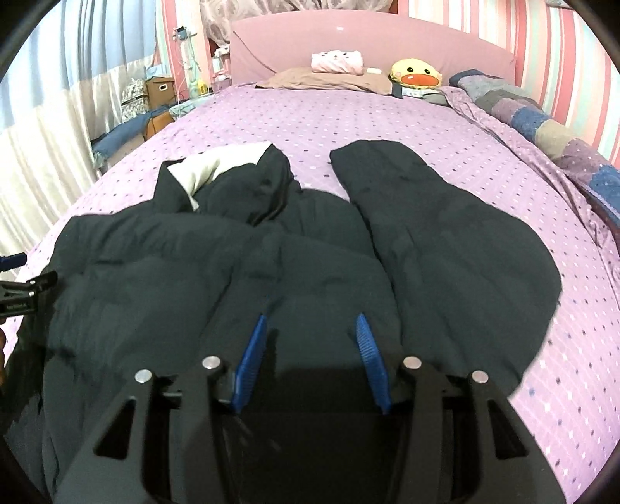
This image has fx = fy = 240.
Q1. Is the spot at pixel (x=159, y=387) at less than 1 inch from the camera? Return a boolean.
A1. False

Q2. Is it the case that the spot at pixel (x=188, y=206) is closer to the camera than the spot at pixel (x=275, y=313)? Return a boolean.
A2. False

Q3. how far is it the spot at pixel (x=275, y=313) to the spot at pixel (x=184, y=98)
Measure in inches. Reply in plain English.
A3. The distance from the spot at pixel (x=275, y=313) to the spot at pixel (x=184, y=98) is 82.3 inches.

Q4. What's the distance from my viewpoint to the spot at pixel (x=497, y=352) (inches)? Reply in plain English.
A4. From the viewpoint of this photo, the spot at pixel (x=497, y=352) is 4.6 inches away.

Q5. What's the z-distance of the spot at pixel (x=184, y=98) from the camera (inches)? Reply in plain English.
A5. The spot at pixel (x=184, y=98) has a depth from the camera of 56.4 inches.

